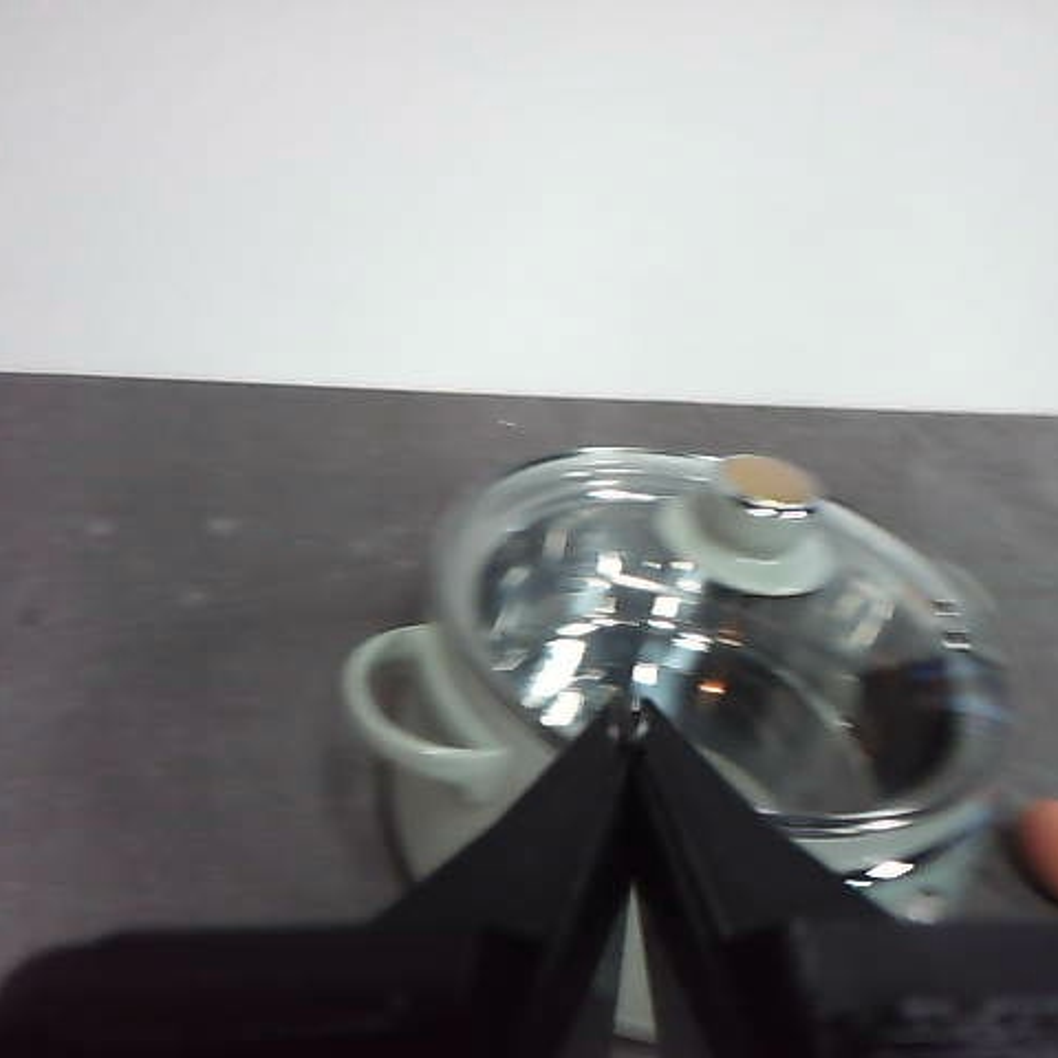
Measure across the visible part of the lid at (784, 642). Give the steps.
Actual size ≈ 22.9 cm
Endpoints: (451, 522), (1002, 721)
Size in pixels = √((1002 − 451)² + (721 − 522)²) = 586 px
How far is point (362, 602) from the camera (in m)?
0.56
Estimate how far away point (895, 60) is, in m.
0.79
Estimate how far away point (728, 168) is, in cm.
80.3
